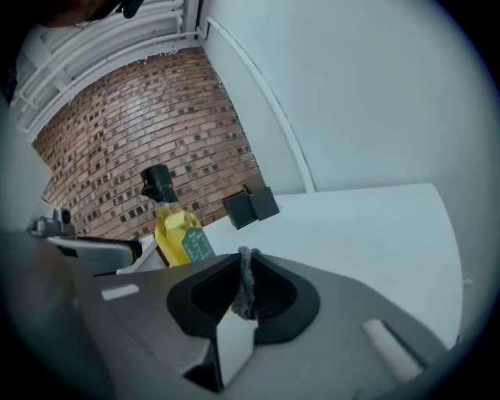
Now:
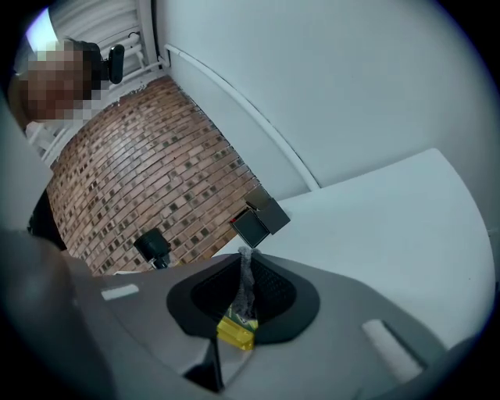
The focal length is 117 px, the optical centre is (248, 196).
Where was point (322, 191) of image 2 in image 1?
[316, 195]
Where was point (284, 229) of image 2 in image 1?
[272, 219]
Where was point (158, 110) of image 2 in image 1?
[182, 78]
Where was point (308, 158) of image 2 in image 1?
[312, 161]
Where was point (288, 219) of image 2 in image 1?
[278, 211]
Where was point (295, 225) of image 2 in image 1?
[283, 219]
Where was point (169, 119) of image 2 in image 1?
[190, 89]
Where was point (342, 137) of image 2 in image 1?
[349, 150]
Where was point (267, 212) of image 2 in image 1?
[260, 199]
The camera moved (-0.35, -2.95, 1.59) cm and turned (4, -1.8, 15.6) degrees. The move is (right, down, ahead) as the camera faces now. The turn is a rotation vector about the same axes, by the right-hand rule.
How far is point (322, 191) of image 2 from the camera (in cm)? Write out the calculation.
In image 1: (316, 195)
Lens distortion: too large to triangulate
Estimated depth ≈ 38.6 cm
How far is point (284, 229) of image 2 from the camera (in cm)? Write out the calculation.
In image 1: (272, 219)
Lens distortion: small
Corrected for the turn = (272, 219) rotated by (-4, 1.8, -15.6) degrees = (283, 220)
Disparity in y = 220 - 229 = -9 px, too small to triangulate
Estimated depth ≈ 35.6 cm
